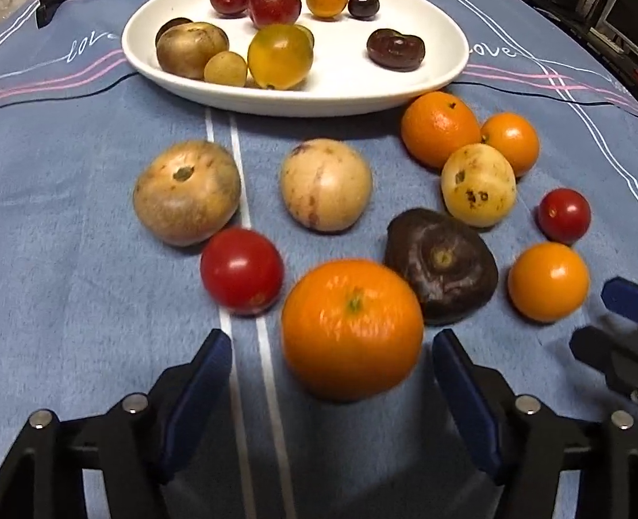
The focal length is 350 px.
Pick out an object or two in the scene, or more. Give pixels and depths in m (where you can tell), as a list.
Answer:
- white oval dish (331, 90)
- big round orange tangerine (352, 328): 0.095 m
- blue striped tablecloth (15, 251)

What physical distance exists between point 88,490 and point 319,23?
33.4 cm

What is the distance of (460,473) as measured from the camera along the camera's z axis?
0.341ft

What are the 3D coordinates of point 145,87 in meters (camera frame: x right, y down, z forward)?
(-0.113, -0.109, 0.190)

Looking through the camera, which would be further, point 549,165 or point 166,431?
point 549,165

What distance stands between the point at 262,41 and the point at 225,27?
0.104 m

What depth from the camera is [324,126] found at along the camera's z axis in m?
0.184

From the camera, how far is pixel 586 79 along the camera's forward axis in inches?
10.90

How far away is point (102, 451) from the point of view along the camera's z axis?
5.7 centimetres

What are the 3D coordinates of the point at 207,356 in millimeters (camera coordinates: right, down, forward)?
(-32, 28, 96)

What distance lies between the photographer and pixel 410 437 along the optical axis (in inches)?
4.39

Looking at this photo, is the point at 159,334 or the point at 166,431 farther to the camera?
the point at 159,334

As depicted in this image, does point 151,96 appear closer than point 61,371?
No

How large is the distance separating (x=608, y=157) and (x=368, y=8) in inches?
9.69

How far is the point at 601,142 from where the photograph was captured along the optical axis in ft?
0.731

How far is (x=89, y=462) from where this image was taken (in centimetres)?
6.1

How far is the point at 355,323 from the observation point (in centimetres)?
9.5

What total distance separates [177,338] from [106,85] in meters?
0.190
